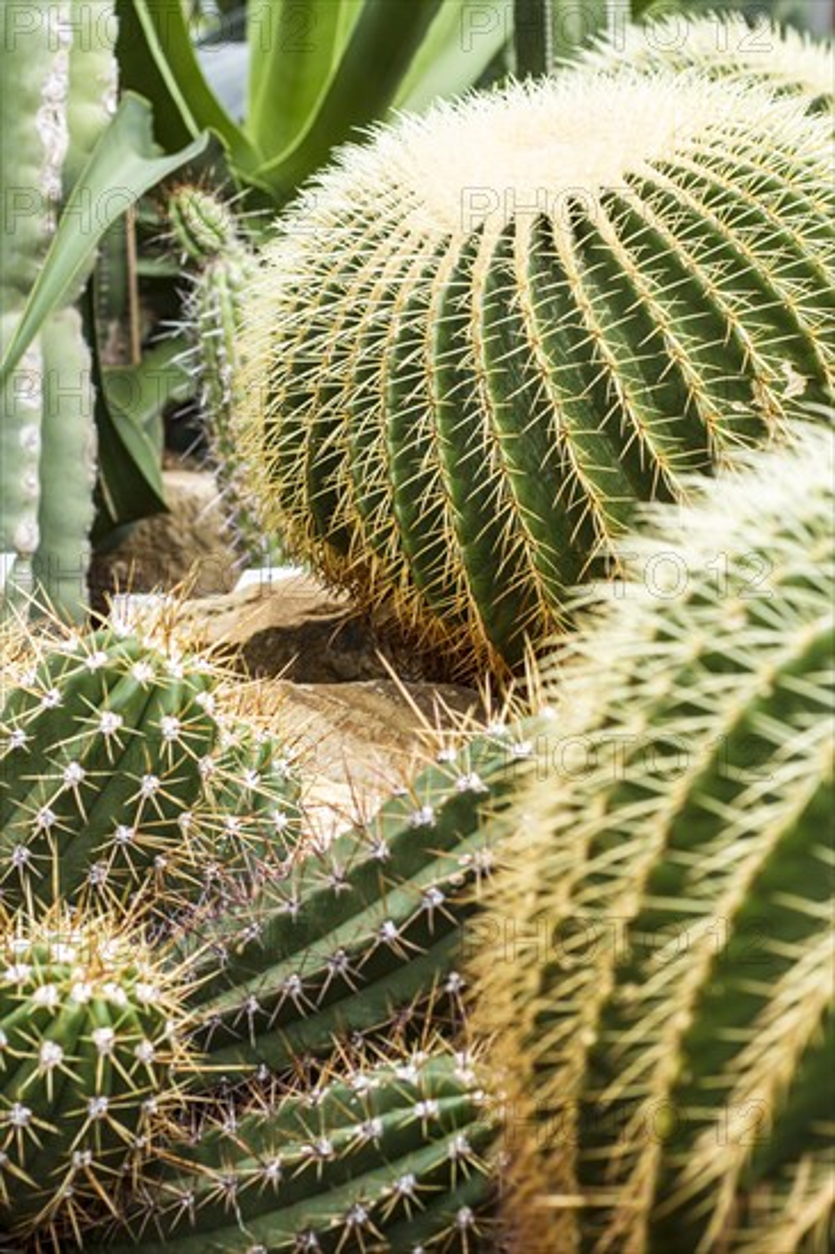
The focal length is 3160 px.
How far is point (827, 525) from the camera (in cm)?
143.2
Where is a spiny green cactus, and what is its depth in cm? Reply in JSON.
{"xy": [217, 340], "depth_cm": 271.5}
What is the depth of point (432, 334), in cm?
203.4
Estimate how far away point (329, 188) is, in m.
2.20
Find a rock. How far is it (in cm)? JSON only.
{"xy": [302, 634], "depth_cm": 231.2}
